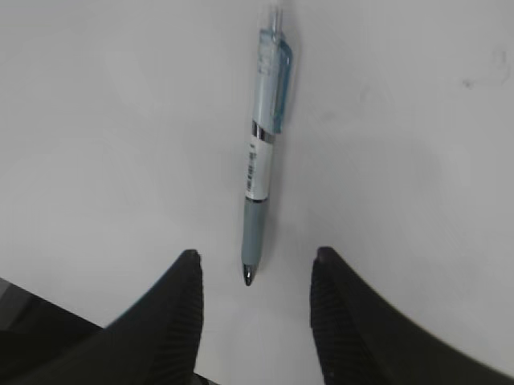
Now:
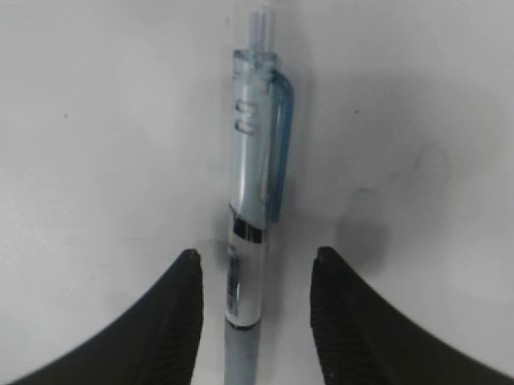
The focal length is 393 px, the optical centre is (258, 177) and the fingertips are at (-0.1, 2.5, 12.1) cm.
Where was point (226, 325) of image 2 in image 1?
[245, 200]
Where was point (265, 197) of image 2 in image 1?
[273, 115]
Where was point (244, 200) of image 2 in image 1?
[261, 115]
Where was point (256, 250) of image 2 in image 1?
[267, 148]
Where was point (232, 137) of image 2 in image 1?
[256, 77]
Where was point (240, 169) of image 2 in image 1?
[259, 96]
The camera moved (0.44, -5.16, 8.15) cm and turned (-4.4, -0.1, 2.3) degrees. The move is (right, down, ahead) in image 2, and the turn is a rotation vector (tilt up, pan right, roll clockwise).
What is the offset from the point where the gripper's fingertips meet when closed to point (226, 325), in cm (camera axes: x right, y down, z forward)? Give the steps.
Same point in image 1: (245, 200)
Lens distortion: small
With the camera's turn undone = (245, 200) rotated by (4.4, 0.1, -2.3) degrees = (246, 170)
Parallax in y = 170 - 325 = -155 px
Pixels from centre = 170 - 177 = -7 px
Depth = (focal length · move down - pixels from centre · move ahead) / parallax = (393 · (-5.16) - (-7) · 8.15) / (-155) = (-2027.88 - (-57.05)) / (-155) = -1970.83 / (-155) = 12.7 cm
Right of the camera = (x - centre x) · depth / focal length = (226 - 258) · 12.7 / 393 = -1.0 cm
Down from the camera = (y - centre y) · depth / focal length = (325 - 177) · 12.7 / 393 = 4.8 cm
From the fingertips = (right, down, depth) - fingertips = (-1.0, 4.8, 12.7) - (-0.1, 2.5, 12.1) = (-0.9, 2.3, 0.6) cm
Is that point where the fingertips would close? no
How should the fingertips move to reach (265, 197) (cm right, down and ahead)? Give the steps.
Same point in image 1: (273, 115)
Lens distortion: small
With the camera's turn undone = (273, 115) rotated by (4.4, 0.1, -2.3) degrees = (271, 83)
Parallax in y = 83 - 197 = -114 px
Pixels from centre = 83 - 177 = -94 px
Depth = (focal length · move down - pixels from centre · move ahead) / parallax = (393 · (-5.16) - (-94) · 8.15) / (-114) = (-2027.88 - (-766.1)) / (-114) = -1261.78 / (-114) = 11.1 cm
Right of the camera = (x - centre x) · depth / focal length = (265 - 258) · 11.1 / 393 = 0.2 cm
Down from the camera = (y - centre y) · depth / focal length = (197 - 177) · 11.1 / 393 = 0.6 cm
From the fingertips = (right, down, depth) - fingertips = (0.2, 0.6, 11.1) - (-0.1, 2.5, 12.1) = (0.3, -1.9, -1.0) cm
Is that point where the fingertips would close? no
